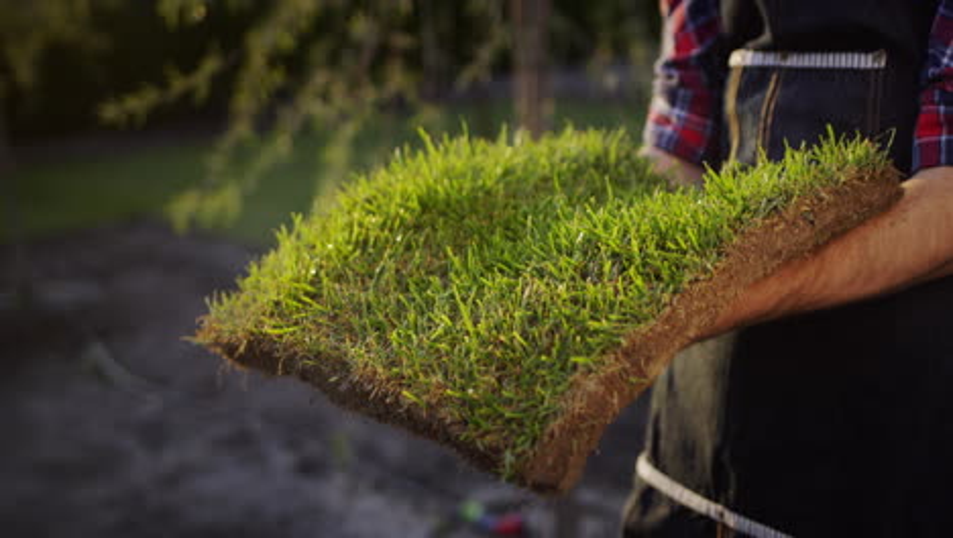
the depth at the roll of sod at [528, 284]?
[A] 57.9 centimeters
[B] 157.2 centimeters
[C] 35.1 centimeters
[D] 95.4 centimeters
[D]
